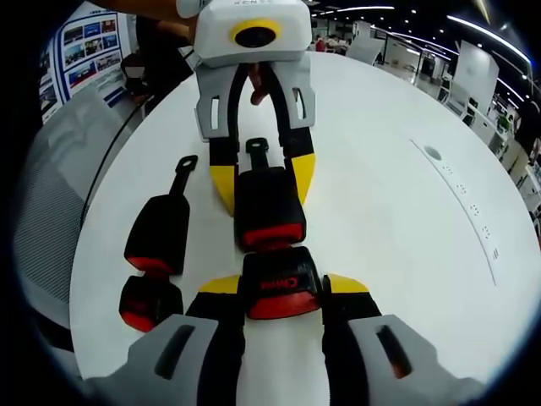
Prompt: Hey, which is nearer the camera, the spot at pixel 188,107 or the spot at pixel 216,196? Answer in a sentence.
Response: When the spot at pixel 188,107 and the spot at pixel 216,196 are compared by distance to the camera, the closer is the spot at pixel 216,196.

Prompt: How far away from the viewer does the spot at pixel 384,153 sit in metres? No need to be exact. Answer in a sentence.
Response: The camera is separated from the spot at pixel 384,153 by 0.22 m.

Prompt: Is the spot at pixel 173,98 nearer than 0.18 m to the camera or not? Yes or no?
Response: No.

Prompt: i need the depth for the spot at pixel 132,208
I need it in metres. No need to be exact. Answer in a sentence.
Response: The distance from the camera to the spot at pixel 132,208 is 0.17 m.

